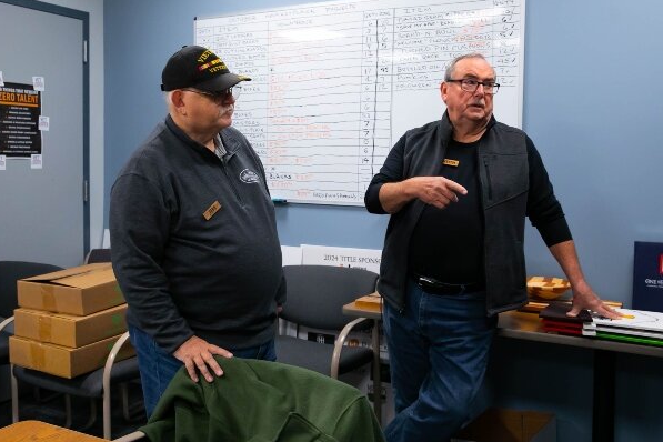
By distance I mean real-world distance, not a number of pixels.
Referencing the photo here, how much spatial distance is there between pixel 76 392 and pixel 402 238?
58.1 inches

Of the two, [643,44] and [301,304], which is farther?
[301,304]

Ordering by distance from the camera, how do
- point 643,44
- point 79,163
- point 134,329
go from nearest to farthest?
point 134,329, point 643,44, point 79,163

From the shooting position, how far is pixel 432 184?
7.28 feet

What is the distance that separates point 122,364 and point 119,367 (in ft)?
0.09

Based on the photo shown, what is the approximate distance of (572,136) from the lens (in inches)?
114

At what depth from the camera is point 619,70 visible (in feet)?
9.17

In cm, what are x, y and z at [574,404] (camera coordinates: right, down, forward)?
(97, 73, 296)

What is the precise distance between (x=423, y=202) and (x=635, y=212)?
95 centimetres

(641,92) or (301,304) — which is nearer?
(641,92)

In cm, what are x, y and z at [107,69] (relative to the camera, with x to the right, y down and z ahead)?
(-130, -88, 413)

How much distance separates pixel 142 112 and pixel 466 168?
7.32ft

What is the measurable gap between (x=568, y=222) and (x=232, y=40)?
1880 millimetres

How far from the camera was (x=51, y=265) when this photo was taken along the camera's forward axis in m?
3.66

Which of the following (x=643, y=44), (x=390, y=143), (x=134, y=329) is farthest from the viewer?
(x=390, y=143)

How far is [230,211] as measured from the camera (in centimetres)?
194

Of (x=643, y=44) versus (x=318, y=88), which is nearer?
(x=643, y=44)

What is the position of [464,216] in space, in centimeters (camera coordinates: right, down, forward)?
(43, -2, 238)

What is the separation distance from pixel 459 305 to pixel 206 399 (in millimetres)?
1065

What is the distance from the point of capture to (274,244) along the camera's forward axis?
207cm

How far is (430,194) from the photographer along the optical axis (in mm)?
2234

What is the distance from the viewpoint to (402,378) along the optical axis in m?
2.62

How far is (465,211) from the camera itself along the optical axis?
7.82 feet
